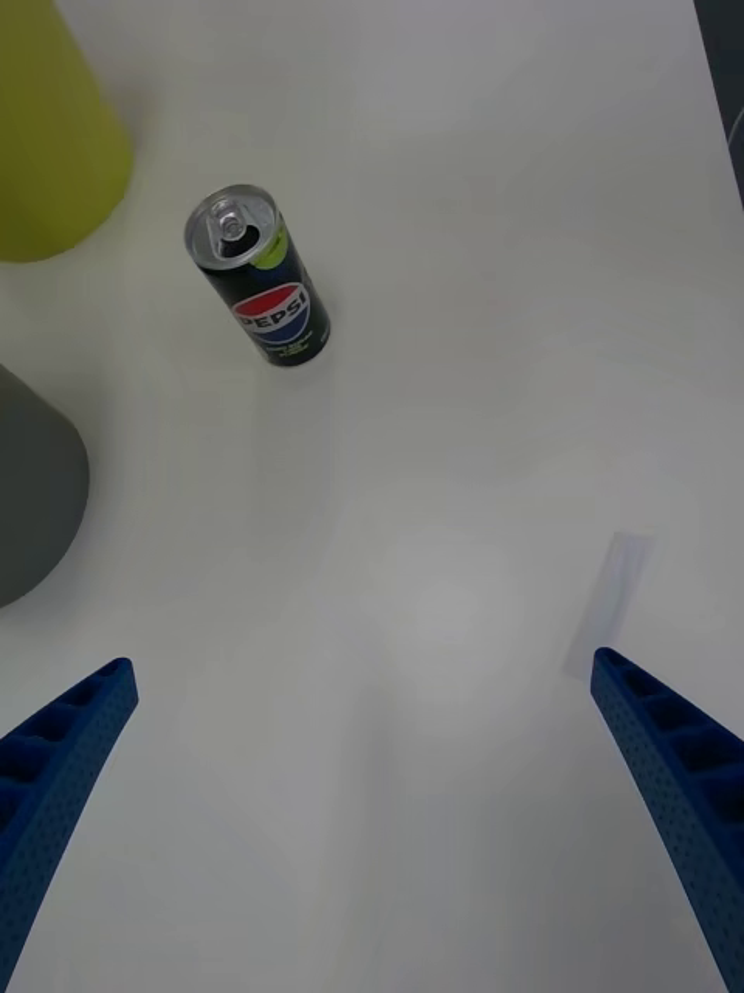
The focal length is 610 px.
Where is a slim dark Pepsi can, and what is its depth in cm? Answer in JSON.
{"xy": [259, 276], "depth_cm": 31.5}
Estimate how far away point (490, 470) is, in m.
0.354
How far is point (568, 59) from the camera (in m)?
0.430
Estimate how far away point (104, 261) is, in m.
0.465
